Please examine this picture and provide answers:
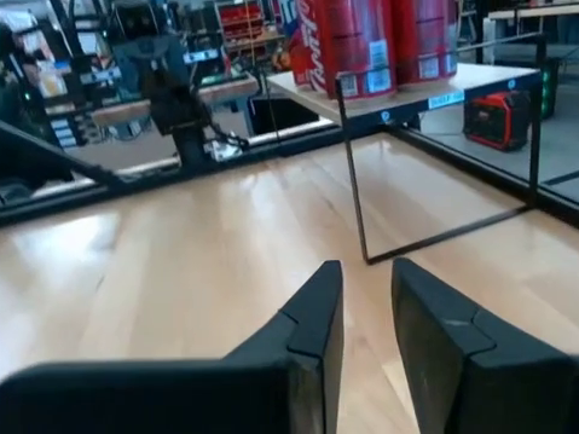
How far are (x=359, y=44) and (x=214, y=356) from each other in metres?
0.28

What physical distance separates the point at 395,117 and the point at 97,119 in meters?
2.00

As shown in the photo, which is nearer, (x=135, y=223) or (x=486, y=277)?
(x=486, y=277)

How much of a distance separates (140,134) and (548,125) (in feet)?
10.74

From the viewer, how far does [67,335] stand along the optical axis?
388 mm

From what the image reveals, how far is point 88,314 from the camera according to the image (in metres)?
0.41

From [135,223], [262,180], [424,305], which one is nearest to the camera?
[424,305]

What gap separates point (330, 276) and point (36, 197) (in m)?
0.82

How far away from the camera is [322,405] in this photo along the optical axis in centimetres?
6.7

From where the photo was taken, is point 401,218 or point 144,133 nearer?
point 401,218

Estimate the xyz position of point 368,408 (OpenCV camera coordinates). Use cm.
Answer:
(5.0, 12.1, 24.6)

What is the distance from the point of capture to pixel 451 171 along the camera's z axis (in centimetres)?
53.9

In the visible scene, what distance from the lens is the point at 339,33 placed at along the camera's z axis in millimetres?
316

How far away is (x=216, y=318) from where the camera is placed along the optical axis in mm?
361

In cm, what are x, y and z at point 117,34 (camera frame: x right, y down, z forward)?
(-21.5, -23.0, 51.3)

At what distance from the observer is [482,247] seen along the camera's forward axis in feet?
1.20

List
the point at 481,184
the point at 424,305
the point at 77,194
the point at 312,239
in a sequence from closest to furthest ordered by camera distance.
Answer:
1. the point at 424,305
2. the point at 312,239
3. the point at 481,184
4. the point at 77,194

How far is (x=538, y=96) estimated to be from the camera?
358mm

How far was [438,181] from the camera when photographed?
515 millimetres

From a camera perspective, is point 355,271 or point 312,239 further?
point 312,239

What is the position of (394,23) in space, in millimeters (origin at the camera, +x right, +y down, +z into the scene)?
(91, -168, 332)

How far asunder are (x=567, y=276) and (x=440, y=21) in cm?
24.0

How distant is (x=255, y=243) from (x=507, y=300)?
0.28m
